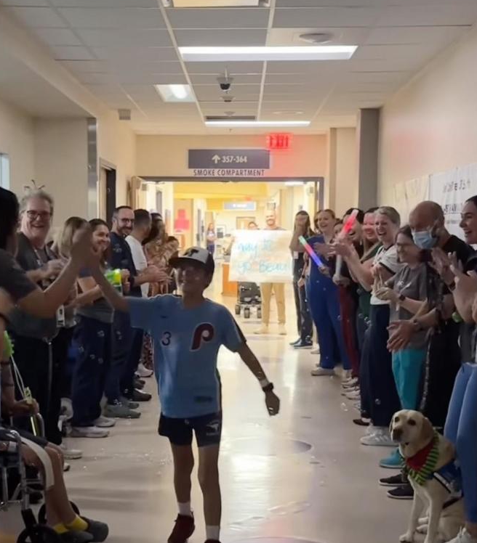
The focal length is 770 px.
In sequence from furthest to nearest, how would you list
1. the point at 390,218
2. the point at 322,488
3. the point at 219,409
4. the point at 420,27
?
the point at 420,27, the point at 390,218, the point at 322,488, the point at 219,409

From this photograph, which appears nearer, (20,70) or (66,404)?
(66,404)

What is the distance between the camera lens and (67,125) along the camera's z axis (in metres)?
9.97

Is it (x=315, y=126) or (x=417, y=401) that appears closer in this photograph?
(x=417, y=401)

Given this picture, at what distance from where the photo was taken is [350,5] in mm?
5870

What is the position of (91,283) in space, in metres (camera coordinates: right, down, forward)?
(-1.00, 0.08, 5.27)

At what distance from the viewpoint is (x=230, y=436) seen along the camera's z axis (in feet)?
18.8

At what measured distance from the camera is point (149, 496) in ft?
14.1

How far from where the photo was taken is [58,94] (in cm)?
816

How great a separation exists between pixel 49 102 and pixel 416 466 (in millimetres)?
6580

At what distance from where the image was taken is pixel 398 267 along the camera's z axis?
16.7 ft

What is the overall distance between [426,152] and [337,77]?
4.53 ft

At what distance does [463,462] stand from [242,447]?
83.3 inches

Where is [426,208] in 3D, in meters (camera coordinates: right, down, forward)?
(1.09, -0.36, 4.58)

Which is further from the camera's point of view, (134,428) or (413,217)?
(134,428)

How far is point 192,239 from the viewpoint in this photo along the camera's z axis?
24795mm

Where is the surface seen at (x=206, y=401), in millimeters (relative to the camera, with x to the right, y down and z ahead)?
(-134, 549, 3258)

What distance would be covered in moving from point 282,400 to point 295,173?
293 inches

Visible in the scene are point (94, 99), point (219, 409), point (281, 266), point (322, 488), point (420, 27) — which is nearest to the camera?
point (219, 409)

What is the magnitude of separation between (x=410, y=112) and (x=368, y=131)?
79.2 inches

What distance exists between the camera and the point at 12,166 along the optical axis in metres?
8.98

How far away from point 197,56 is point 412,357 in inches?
163

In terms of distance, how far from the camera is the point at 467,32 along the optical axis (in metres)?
6.56
